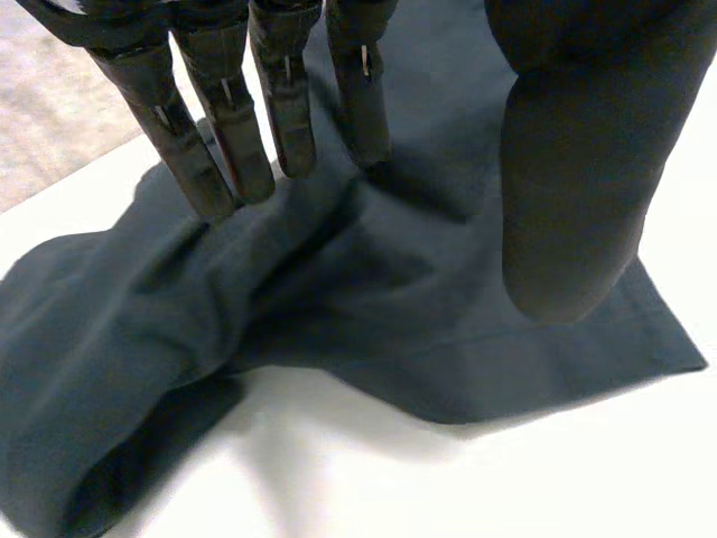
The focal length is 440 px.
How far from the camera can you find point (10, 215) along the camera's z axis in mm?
569

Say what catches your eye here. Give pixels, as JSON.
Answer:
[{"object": "dark cloth", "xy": [426, 337]}]

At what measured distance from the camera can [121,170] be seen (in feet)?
1.905

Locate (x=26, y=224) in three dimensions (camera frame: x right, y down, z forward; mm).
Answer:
(-404, -58, 529)

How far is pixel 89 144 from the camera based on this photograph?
635 millimetres

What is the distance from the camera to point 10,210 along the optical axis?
0.584 meters

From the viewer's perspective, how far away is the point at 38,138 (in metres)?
0.589

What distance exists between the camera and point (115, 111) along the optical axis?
64.9 cm

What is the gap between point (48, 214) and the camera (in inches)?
21.03

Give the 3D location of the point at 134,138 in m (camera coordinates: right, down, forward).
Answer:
(-0.346, -0.207, 0.673)

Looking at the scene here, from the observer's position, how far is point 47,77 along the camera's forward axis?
0.578 meters
